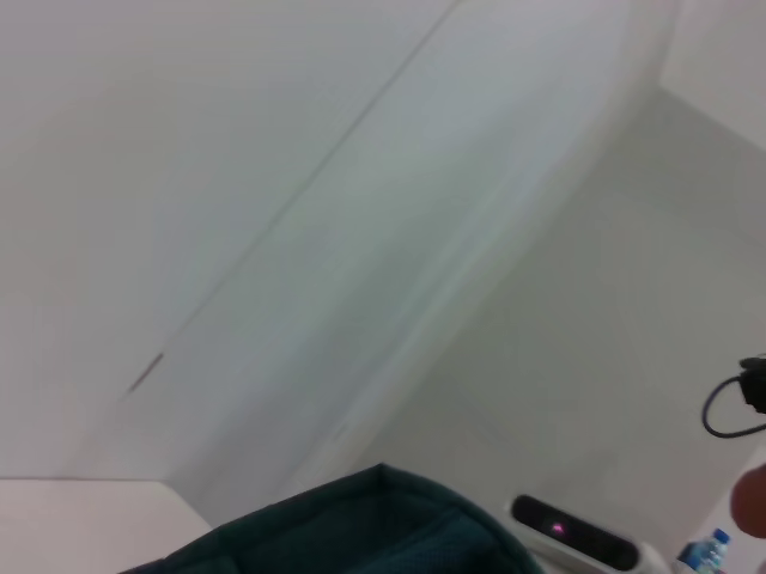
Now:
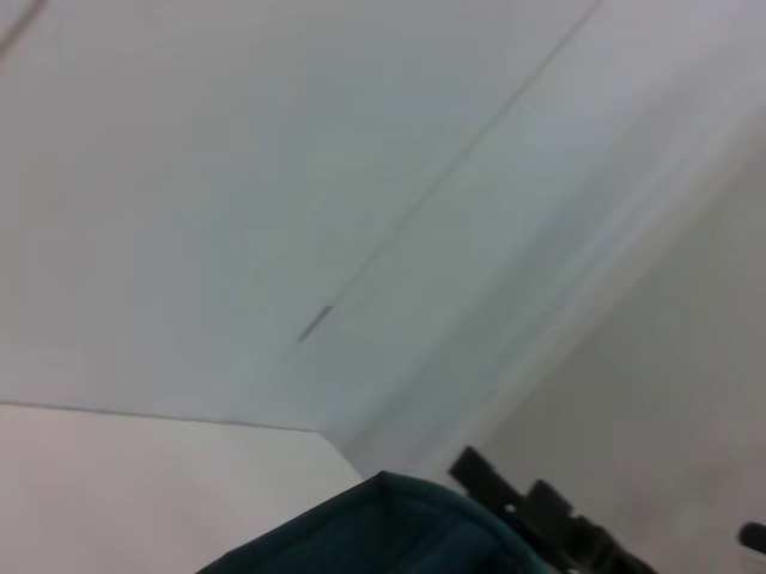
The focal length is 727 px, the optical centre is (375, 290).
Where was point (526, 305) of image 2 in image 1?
[362, 342]
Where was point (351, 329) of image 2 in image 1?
[182, 377]
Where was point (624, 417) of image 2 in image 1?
[466, 441]
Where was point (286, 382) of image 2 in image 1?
[117, 433]
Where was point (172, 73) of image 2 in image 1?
out of view
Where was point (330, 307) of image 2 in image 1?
[158, 358]
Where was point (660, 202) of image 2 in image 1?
[479, 242]
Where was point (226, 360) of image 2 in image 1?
[50, 416]
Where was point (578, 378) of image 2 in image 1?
[424, 406]
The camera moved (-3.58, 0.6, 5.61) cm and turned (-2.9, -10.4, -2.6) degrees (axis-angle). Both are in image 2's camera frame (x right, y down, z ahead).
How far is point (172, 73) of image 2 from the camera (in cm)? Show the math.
In image 1: out of view, so can't triangulate
Estimated depth: about 34.7 cm
